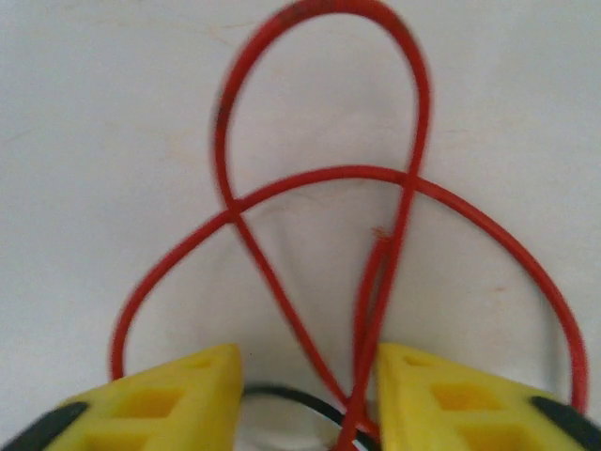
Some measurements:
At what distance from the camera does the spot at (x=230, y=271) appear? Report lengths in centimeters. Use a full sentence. The depth of the spot at (x=230, y=271) is 9.9 cm.
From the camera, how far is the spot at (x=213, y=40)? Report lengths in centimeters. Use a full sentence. The spot at (x=213, y=40) is at a depth of 9.6 cm.
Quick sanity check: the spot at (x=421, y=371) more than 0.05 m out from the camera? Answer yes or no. Yes
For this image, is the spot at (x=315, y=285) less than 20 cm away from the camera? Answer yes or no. Yes
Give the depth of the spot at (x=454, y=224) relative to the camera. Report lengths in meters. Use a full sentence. The camera sees the spot at (x=454, y=224) at a depth of 0.090 m.
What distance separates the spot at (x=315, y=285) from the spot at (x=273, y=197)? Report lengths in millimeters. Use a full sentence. The 3D distance between the spot at (x=315, y=285) and the spot at (x=273, y=197) comes to 25 mm.
